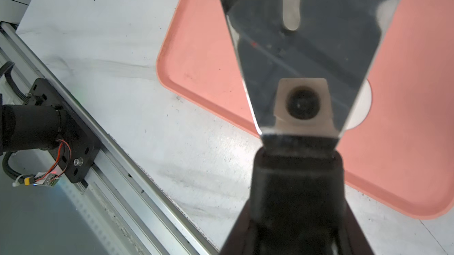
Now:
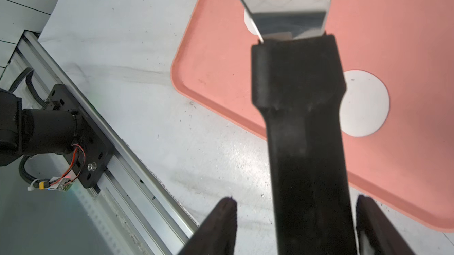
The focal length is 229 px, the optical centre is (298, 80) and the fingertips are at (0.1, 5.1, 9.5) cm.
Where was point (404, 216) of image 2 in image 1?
[384, 206]
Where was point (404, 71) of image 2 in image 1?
[386, 66]
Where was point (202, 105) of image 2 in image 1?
[189, 100]
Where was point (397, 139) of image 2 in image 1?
[379, 131]
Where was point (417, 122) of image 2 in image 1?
[398, 116]
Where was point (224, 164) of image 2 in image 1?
[211, 158]
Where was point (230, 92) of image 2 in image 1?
[217, 86]
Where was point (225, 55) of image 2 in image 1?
[212, 50]
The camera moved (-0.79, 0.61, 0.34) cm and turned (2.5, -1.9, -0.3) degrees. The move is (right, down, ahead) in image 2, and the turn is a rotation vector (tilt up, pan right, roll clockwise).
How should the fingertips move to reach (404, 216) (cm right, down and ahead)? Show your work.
Match in image 1: (384, 206)
Lens distortion: small
Corrected for the turn = (384, 206) rotated by (-2.5, 1.9, 0.3) degrees = (394, 222)
Disparity in x = 394 - 404 = -10 px
Pixels from centre = 394 - 298 = 96 px
Depth = (focal length × move right - pixels from centre × move ahead) / disparity = (229 × (-0.79) - 96 × 0.34) / (-10) = (-180.91 - 32.64) / (-10) = -213.55 / (-10) = 21.4 cm
Right of the camera ≈ 10.0 cm
Down from the camera ≈ 11.9 cm
From the fingertips = (right, down, depth) - fingertips = (10.0, 11.9, 21.4) - (0.1, 5.1, 9.5) = (9.9, 6.8, 11.9) cm
Would the fingertips close on that exact spot? no
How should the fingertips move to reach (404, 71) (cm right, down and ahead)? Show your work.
Match in image 1: (386, 66)
Lens distortion: small
Corrected for the turn = (386, 66) rotated by (-2.5, 1.9, 0.3) degrees = (395, 76)
Disparity in x = 395 - 404 = -9 px, too small to triangulate
Depth by eye ≈ 23.9 cm
Right of the camera = (x - centre x) × depth / focal length = (404 - 298) × 23.9 / 229 = 11.1 cm
Down from the camera = (y - centre y) × depth / focal length = (71 - 80) × 23.9 / 229 = -0.9 cm
From the fingertips = (right, down, depth) - fingertips = (11.1, -0.9, 23.9) - (0.1, 5.1, 9.5) = (11.0, -6.0, 14.4) cm
Would the fingertips close on that exact spot? no
